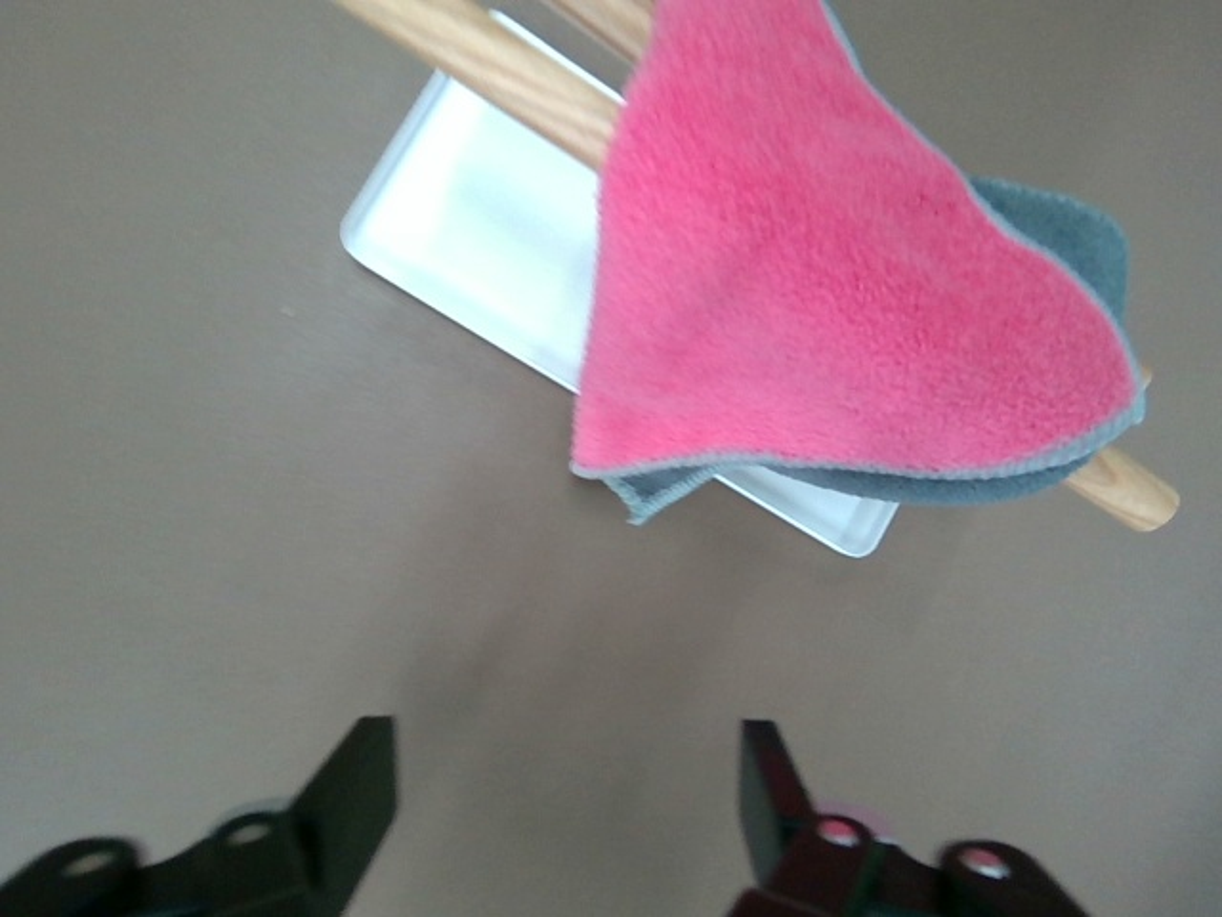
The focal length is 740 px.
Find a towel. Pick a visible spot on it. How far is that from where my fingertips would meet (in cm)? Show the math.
Where the fingertips would meet: at (570, 746), depth ≈ 16.4 cm
Towel: at (816, 304), depth ≈ 13.8 cm
Forward = object depth − fingertip depth = 13.8 − 16.4 = -2.6 cm
Right of the fingertips ≈ 4.7 cm
Down from the fingertips ≈ -9.2 cm
Distance = √(forward² + right² + down²) = √((-2.6)² + 4.7² + (-9.2)²) = 10.7 cm
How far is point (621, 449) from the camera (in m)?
0.178
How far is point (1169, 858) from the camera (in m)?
0.343
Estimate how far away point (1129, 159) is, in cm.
32.9
